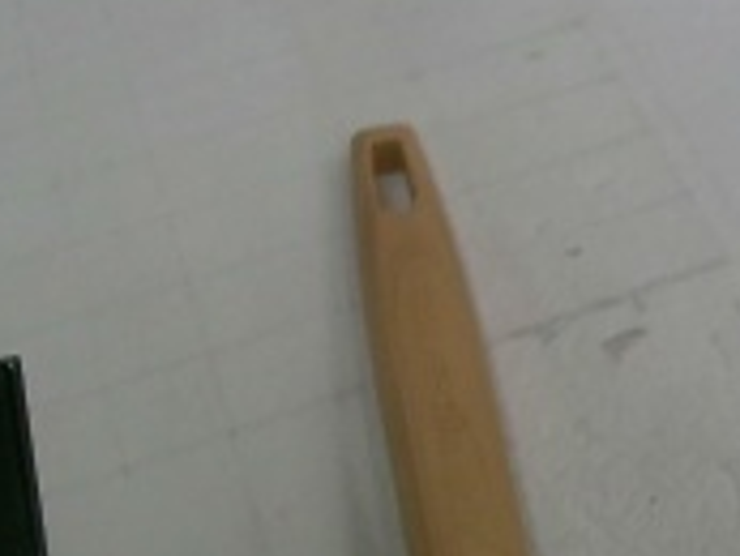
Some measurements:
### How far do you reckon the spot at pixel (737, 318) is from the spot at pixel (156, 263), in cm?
13.4 cm

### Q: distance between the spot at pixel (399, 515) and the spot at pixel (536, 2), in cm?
14.8 cm

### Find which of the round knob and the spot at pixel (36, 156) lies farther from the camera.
I can't answer that: there isn't a round knob in the photo.

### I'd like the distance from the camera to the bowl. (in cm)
I can't answer that: there isn't a bowl in the photo.

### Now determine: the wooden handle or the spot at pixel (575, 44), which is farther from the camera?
The spot at pixel (575, 44)

